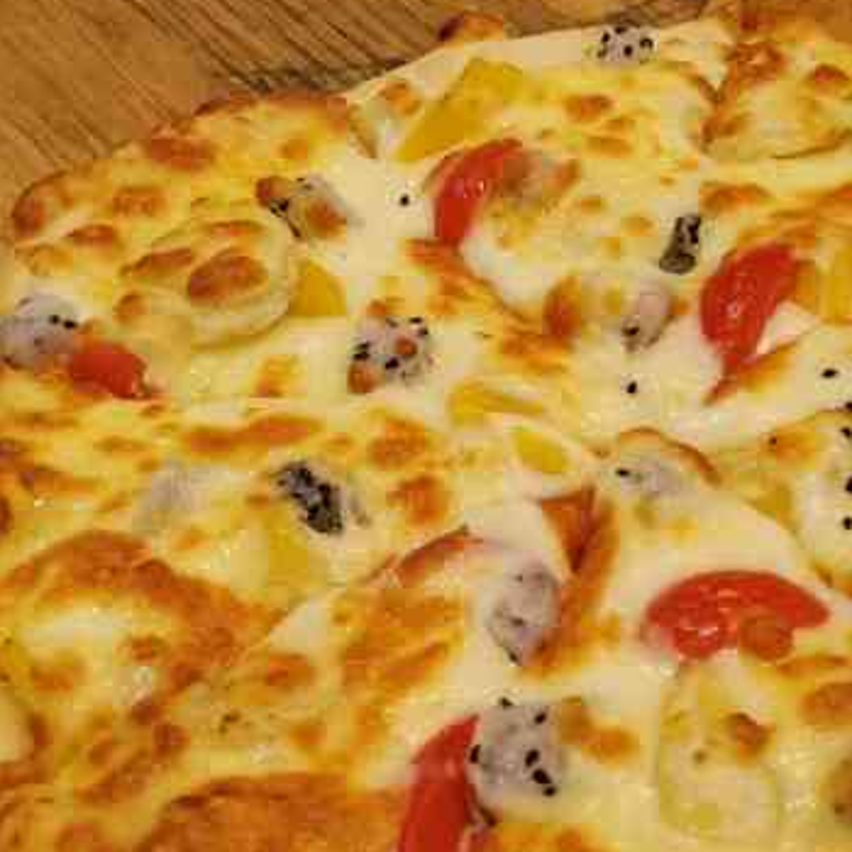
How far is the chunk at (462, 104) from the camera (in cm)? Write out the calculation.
Edge pixels: (509, 62), (408, 164)
Actual span: about 3.1 cm
Span in the image = sqrt((509 - 408)^2 + (164 - 62)^2) = 144 px
Focal length: about 1710 px
Distance = focal length * actual span / span in the image = 1710 * 3.1 / 144 = 36.8 cm
